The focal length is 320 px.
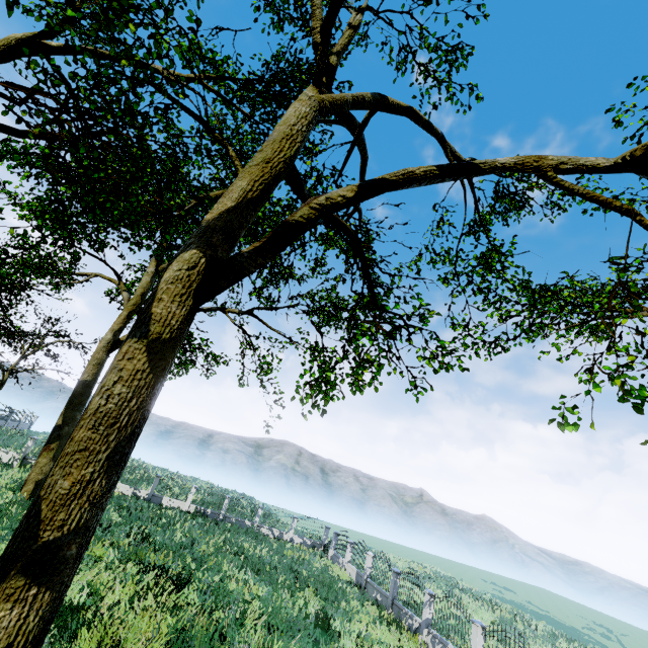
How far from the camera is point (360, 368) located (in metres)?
9.98

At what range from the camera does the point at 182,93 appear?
7285mm

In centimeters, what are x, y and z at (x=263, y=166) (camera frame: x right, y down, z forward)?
(-111, -289, 595)

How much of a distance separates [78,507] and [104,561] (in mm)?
12486

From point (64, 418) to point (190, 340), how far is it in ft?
35.2

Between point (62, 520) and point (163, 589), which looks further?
point (163, 589)

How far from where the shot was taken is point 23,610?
11.8 ft

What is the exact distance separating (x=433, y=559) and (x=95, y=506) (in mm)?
69944

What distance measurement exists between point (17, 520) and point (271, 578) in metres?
12.2

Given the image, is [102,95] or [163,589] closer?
[102,95]

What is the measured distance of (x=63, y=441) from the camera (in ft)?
61.7

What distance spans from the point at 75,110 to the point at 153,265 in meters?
17.6

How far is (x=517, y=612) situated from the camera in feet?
97.5

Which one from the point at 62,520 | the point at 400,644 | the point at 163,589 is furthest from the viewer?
the point at 400,644

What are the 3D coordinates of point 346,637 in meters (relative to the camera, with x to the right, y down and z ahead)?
(0.88, 12.04, 12.45)

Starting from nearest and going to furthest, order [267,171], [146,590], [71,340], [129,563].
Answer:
1. [267,171]
2. [146,590]
3. [129,563]
4. [71,340]

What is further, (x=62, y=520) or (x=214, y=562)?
(x=214, y=562)

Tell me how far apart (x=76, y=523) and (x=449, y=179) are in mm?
7791

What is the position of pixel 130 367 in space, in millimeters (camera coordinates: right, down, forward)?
(-2686, 596, 4488)

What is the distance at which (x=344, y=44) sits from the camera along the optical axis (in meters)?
10.3

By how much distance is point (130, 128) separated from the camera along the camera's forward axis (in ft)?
37.7

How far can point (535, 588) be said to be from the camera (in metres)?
63.9

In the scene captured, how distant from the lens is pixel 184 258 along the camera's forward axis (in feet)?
16.9
